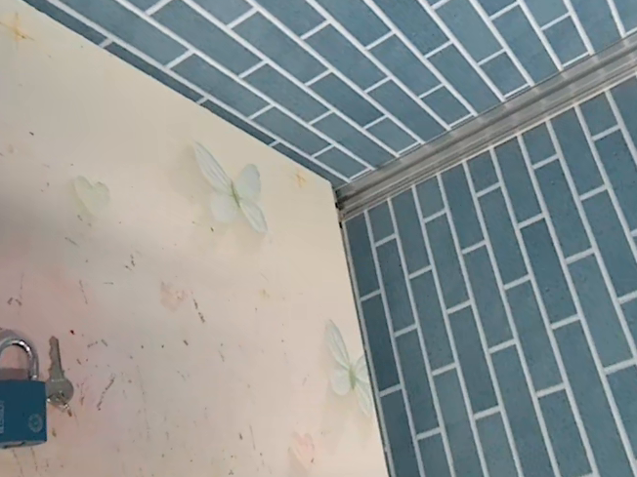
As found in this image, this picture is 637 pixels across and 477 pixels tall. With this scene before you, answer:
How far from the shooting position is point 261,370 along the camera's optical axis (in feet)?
2.121

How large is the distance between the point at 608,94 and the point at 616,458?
15.60 inches

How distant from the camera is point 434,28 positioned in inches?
26.98

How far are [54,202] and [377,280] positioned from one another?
1.622 ft

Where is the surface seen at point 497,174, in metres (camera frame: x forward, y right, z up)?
(0.839, 0.238, 0.078)

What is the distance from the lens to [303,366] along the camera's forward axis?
0.706 metres

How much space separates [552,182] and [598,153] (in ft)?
0.212

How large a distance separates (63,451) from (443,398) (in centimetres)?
48.8

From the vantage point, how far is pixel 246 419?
0.608 metres

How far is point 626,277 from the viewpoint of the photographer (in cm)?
71.7

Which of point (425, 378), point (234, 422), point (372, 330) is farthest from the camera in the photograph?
point (372, 330)

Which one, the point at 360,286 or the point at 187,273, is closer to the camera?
the point at 187,273

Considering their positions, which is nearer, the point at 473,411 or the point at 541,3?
the point at 541,3

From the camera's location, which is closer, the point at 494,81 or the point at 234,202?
the point at 234,202

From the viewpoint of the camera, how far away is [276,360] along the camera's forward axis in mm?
674

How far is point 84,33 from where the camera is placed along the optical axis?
0.618 meters

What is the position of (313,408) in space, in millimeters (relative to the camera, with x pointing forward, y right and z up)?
(697, 0, -161)

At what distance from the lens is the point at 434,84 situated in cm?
77.6

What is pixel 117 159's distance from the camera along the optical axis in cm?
58.8

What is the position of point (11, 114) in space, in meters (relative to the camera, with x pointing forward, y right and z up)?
(0.513, -0.225, 0.088)

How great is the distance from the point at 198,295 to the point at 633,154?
1.690 feet

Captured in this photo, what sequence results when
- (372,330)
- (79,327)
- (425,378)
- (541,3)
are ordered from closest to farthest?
(79,327) → (541,3) → (425,378) → (372,330)

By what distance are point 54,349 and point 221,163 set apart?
285 mm
